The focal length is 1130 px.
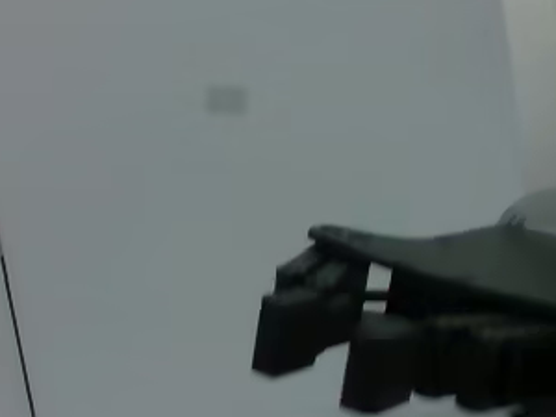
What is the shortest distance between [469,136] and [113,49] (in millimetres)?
273

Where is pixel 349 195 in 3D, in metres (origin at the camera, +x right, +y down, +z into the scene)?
(0.053, -0.010, 0.850)

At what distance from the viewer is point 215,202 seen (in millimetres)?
867

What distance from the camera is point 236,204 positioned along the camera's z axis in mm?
865

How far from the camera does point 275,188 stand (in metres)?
0.858

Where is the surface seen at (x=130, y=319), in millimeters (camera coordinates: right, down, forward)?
(-117, 89, 889)

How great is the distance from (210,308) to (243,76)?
7.12 inches

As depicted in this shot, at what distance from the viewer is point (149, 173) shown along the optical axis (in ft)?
2.861

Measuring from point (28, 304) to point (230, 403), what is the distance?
182 millimetres

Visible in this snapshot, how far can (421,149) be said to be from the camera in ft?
2.750

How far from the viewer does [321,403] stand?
34.42 inches

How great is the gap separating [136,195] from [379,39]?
0.217m

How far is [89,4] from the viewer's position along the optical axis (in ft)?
2.827

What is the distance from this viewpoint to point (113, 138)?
872mm

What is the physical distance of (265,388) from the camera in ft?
2.885

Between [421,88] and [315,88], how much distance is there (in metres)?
0.075

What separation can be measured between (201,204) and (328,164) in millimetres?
103

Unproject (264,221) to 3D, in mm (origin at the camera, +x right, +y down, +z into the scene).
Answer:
(-10, 10, 863)
